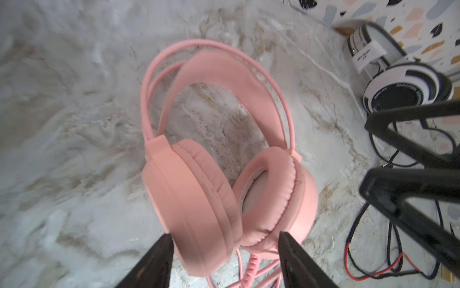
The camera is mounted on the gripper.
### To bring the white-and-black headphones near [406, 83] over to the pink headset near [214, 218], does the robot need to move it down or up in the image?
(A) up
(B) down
B

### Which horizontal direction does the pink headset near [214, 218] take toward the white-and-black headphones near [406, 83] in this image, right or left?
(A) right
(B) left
A

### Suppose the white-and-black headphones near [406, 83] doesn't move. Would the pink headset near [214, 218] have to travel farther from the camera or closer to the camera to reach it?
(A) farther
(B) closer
A

